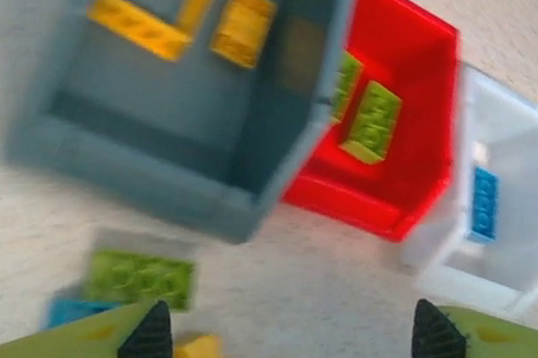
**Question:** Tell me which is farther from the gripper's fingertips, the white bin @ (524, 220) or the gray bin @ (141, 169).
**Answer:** the white bin

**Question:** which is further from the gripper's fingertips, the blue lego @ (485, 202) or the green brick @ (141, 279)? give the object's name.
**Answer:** the blue lego

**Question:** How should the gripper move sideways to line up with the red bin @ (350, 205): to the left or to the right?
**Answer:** right

